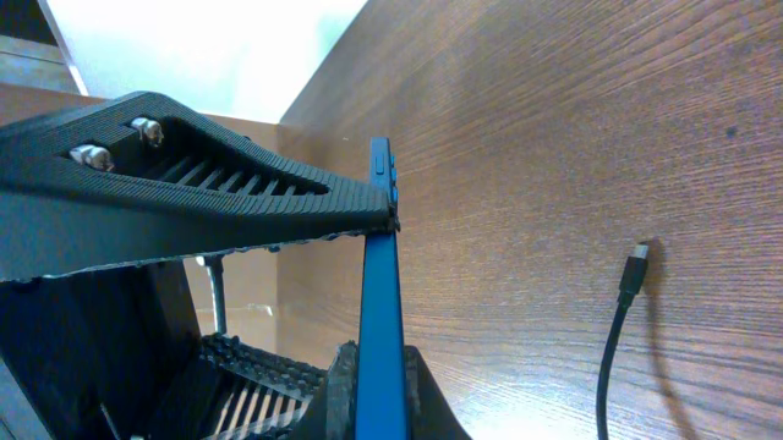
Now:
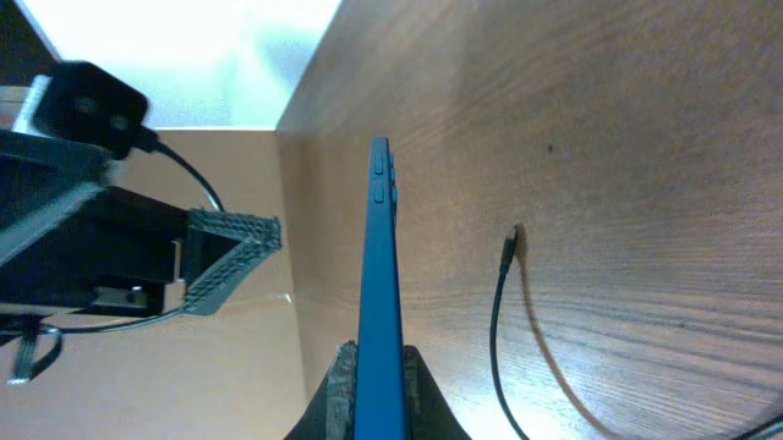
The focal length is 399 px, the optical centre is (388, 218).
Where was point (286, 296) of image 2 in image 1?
[267, 308]
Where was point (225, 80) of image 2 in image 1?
[234, 54]
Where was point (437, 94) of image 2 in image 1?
[521, 70]
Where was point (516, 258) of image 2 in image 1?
[644, 287]
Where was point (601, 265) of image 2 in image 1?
out of view
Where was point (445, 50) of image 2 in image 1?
[542, 14]
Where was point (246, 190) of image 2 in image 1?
hidden
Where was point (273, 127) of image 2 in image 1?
[276, 121]
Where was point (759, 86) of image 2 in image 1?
out of view
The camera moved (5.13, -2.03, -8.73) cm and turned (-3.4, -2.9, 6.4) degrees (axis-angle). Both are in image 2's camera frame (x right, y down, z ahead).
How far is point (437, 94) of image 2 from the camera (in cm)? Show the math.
Same point in image 1: (521, 70)
Lens distortion: small
With the camera's turn undone = (521, 70) rotated by (3.4, 2.9, -6.4) degrees = (528, 24)
Parallax in x = 528 − 437 = 91 px
Pixels from centre = 528 − 388 = 140 px
Depth = (focal length × move right − pixels from centre × move ahead) ÷ parallax = (399 × 5.13 − 140 × (-8.73)) ÷ 91 = (2046.87 − (-1222.2)) ÷ 91 = 3269.07 ÷ 91 = 35.9 cm
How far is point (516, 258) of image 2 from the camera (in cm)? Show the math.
Same point in image 1: (644, 287)
Lens distortion: small
With the camera's turn undone = (644, 287) rotated by (3.4, 2.9, -6.4) degrees = (677, 234)
Parallax in x = 677 − 516 = 161 px
Pixels from centre = 677 − 388 = 289 px
Depth = (focal length × move right − pixels from centre × move ahead) ÷ parallax = (399 × 5.13 − 289 × (-8.73)) ÷ 161 = (2046.87 − (-2522.97)) ÷ 161 = 4569.84 ÷ 161 = 28.4 cm
